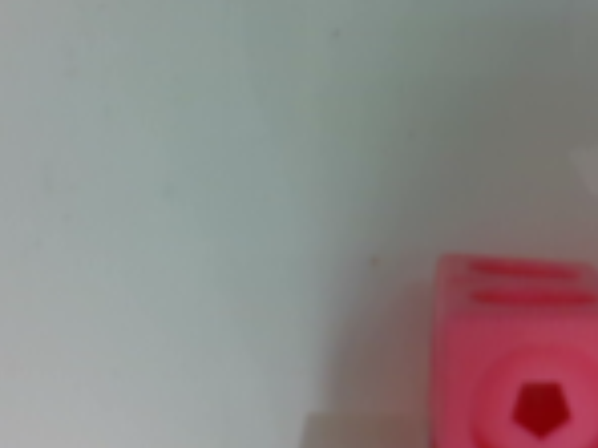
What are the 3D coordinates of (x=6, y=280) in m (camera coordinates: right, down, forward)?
(-0.035, 0.007, 0.153)

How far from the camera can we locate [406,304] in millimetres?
150

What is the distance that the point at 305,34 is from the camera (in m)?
0.150

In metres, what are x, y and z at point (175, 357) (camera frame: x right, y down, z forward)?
(-0.015, 0.016, 0.152)

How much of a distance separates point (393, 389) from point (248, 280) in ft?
0.072

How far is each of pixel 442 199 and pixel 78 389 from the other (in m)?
0.049

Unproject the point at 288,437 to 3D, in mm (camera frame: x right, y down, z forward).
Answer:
(-1, 26, 152)

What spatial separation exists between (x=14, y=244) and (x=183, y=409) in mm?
28

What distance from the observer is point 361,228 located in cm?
15.1

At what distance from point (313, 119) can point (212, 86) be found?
13 millimetres

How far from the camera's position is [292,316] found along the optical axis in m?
0.152

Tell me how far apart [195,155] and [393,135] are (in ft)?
0.079

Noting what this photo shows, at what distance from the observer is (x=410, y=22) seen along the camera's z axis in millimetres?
149

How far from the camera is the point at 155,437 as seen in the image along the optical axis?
15.3 cm

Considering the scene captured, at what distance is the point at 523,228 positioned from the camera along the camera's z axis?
5.89 inches

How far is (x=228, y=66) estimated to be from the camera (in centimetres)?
15.0

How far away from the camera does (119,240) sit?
0.152m
